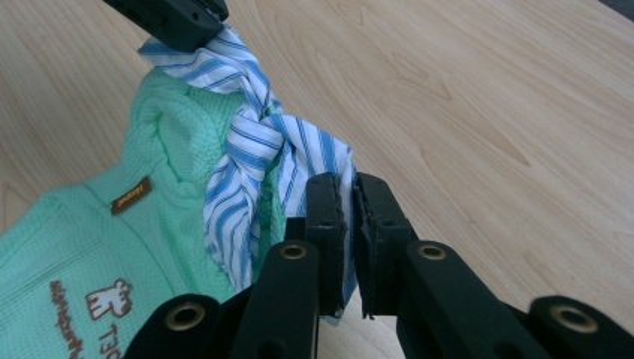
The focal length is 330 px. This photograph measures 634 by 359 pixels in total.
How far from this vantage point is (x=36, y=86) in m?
0.244

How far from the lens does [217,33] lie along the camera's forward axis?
0.110m

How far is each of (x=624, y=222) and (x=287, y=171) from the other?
0.233 m

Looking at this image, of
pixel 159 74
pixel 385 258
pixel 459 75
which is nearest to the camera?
pixel 385 258

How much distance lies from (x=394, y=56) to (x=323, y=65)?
0.057m

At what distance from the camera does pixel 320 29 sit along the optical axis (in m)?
0.271

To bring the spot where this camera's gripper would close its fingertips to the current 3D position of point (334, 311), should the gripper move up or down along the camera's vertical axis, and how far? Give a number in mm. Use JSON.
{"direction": "down", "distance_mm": 25}

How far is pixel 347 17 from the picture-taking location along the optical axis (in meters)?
0.276

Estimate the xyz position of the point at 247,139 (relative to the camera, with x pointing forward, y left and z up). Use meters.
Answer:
(0.097, 0.021, 0.012)

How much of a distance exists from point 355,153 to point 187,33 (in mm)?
137

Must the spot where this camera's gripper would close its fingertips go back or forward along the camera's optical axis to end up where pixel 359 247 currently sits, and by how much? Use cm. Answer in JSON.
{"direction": "back", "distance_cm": 2.7}

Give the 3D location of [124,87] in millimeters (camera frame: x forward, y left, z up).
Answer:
(245, 145, 69)

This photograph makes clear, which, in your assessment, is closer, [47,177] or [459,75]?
[47,177]

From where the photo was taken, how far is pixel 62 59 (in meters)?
0.255

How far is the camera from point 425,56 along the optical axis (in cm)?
26.0

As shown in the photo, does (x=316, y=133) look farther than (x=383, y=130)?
No

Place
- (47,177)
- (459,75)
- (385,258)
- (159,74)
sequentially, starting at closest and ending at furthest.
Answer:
(385,258), (159,74), (47,177), (459,75)

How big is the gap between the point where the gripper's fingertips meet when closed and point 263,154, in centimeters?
3.2

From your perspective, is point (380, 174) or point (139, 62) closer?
point (380, 174)

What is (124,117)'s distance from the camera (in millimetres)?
234

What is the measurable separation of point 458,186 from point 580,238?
79mm

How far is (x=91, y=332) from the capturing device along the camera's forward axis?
0.177m

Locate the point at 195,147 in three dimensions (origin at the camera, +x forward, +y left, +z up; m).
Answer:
(0.131, 0.049, 0.013)

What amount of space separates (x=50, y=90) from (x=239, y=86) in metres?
0.224

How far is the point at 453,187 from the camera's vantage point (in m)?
0.214

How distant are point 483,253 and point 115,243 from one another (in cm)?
22.5

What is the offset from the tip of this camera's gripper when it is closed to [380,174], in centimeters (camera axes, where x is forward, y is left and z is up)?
(10.6, -3.4, 1.0)
